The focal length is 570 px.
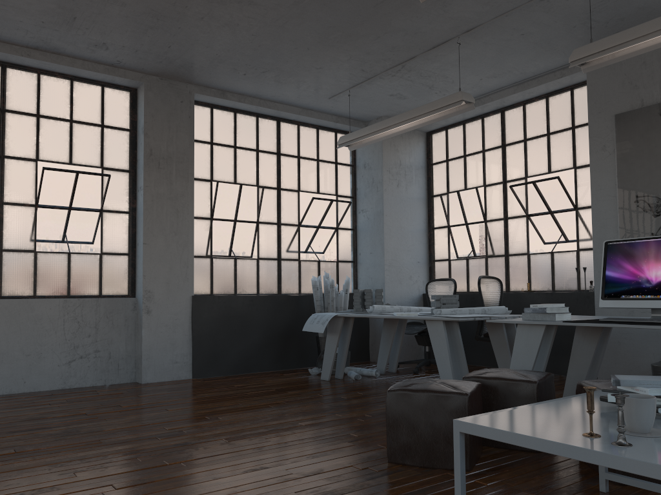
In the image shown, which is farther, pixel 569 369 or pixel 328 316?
pixel 328 316

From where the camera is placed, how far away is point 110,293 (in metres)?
6.00

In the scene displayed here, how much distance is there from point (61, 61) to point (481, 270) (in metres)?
5.27

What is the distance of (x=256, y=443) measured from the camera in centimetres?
346

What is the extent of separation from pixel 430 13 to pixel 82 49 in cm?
327

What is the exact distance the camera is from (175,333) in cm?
613

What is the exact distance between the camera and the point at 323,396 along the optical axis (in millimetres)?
5064

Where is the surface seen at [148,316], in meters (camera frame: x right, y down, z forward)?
(-1.89, 0.55, 5.97)

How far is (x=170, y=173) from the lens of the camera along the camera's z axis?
6.19m

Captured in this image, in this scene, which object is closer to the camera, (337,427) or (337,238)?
(337,427)

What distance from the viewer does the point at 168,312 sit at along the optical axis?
6.09 metres

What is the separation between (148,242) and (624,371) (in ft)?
16.1

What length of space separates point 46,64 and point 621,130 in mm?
5616

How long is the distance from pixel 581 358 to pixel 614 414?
8.64ft

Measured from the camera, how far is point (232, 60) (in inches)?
227

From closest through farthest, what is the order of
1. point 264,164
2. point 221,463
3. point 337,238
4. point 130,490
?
point 130,490
point 221,463
point 264,164
point 337,238

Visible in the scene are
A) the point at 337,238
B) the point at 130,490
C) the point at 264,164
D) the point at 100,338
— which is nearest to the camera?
the point at 130,490

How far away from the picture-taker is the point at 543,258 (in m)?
6.55

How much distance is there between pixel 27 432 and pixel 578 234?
5480 mm

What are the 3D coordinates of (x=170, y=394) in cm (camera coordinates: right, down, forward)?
(-145, 120, 520)

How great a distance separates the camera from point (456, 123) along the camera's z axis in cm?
762

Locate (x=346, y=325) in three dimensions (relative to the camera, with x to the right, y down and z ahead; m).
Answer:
(0.17, 0.64, 5.97)

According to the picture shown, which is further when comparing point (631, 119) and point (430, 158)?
point (430, 158)
